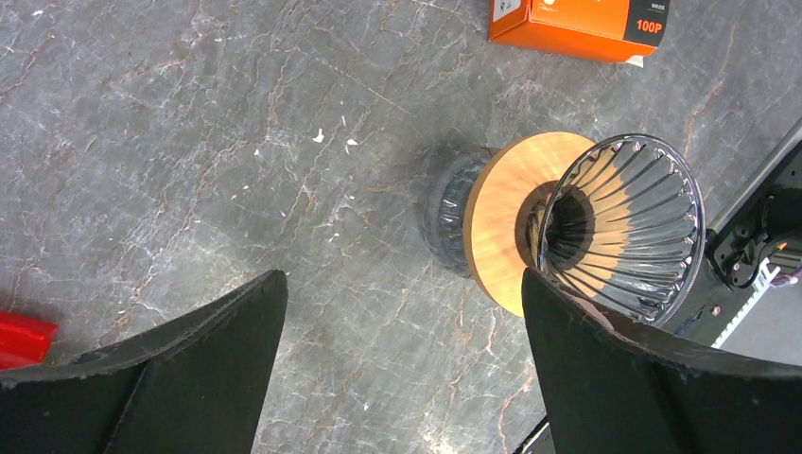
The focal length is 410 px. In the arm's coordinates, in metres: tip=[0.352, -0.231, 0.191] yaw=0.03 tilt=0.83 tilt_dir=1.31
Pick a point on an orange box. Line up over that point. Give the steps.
Orange box: at (605, 30)
Spot straight below the gripper: (335, 231)
Error right in the picture ≈ 0.203 m
Error up in the picture ≈ 0.153 m
Picture right, in the arm's axes = (cos(yaw), sin(yaw)) = (cos(0.03), sin(0.03)) = (1.000, 0.030)
Picture up, in the arm's axes = (-sin(yaw), cos(yaw)) = (-0.030, 1.000)
Move = error right × picture right + error up × picture up = 0.203 × (1.000, 0.030) + 0.153 × (-0.030, 1.000) = (0.198, 0.159) m
New position = tip + move = (0.352, -0.231) + (0.198, 0.159) = (0.550, -0.072) m
Length of the move = √(0.198² + 0.159²) = 0.254 m
Already lined up (within 0.02 m)? 0.254 ≥ 0.02, so no
